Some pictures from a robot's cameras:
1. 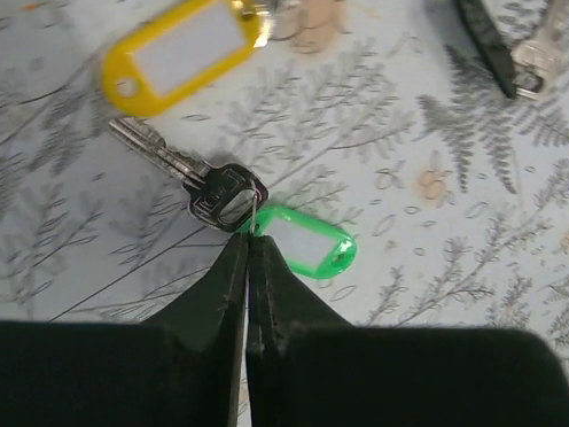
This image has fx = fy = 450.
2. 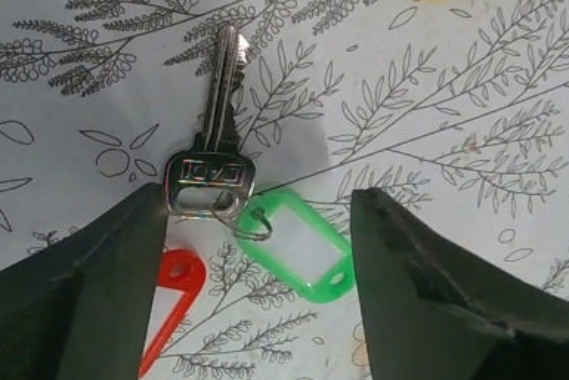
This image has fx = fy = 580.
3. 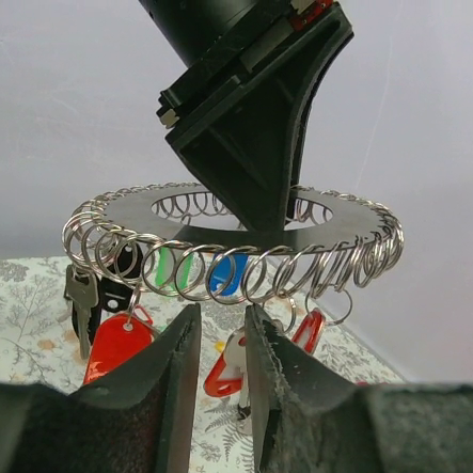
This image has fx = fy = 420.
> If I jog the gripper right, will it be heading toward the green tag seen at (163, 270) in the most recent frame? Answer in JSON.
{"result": false}
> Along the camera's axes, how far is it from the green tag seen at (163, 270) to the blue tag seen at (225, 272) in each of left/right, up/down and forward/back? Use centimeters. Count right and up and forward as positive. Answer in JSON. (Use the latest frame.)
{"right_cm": 2.2, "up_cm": -0.1, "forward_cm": -0.5}
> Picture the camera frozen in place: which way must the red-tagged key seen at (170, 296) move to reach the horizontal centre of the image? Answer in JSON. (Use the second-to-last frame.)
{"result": "right"}
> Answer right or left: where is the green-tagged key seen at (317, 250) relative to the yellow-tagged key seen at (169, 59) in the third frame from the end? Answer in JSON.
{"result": "right"}
